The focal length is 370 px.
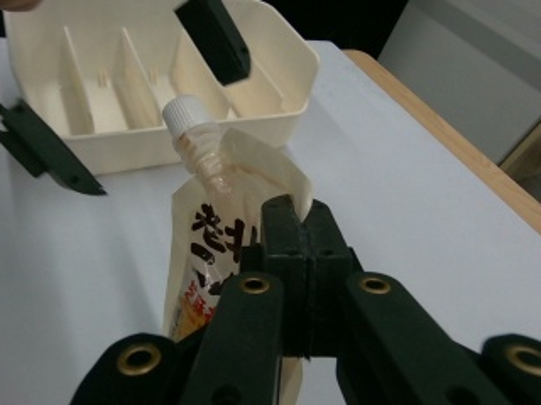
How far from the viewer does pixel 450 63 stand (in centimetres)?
134.9

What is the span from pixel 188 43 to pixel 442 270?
0.323 meters

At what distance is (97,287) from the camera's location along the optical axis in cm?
23.1

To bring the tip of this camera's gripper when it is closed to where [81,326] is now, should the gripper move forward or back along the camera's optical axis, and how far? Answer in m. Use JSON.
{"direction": "forward", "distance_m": 0.100}

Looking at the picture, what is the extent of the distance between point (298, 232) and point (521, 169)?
64.46 inches

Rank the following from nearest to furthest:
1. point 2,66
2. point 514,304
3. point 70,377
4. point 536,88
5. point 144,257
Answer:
point 70,377
point 144,257
point 514,304
point 2,66
point 536,88

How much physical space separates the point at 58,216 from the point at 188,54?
0.212m

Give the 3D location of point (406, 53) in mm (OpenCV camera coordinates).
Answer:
(545, -601, 1484)

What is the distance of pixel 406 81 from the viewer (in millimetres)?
1533

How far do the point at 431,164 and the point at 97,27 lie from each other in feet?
1.214

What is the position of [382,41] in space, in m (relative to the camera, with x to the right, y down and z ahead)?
(0.453, -0.653, 1.493)

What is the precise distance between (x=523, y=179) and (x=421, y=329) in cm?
181.0

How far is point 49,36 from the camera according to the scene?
0.320m

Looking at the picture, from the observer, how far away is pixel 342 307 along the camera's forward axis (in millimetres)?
73

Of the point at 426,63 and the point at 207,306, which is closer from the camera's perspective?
the point at 207,306

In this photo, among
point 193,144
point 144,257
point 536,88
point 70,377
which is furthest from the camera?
point 536,88

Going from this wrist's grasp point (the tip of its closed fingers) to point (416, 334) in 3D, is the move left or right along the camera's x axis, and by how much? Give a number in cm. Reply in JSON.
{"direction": "right", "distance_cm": 1.7}

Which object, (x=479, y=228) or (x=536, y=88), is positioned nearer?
(x=479, y=228)

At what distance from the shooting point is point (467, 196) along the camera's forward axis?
389mm

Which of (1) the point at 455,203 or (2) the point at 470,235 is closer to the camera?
(2) the point at 470,235

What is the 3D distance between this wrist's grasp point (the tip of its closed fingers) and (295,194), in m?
0.009

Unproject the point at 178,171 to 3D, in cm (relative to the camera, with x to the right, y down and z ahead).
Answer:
(-8.0, -2.7, 31.6)

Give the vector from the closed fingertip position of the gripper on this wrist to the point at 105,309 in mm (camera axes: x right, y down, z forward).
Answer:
(-107, 60, 110)

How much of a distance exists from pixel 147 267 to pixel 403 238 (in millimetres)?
214

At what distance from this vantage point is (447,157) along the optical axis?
431mm

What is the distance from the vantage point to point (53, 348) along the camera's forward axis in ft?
0.661

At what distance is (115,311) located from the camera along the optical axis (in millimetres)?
224
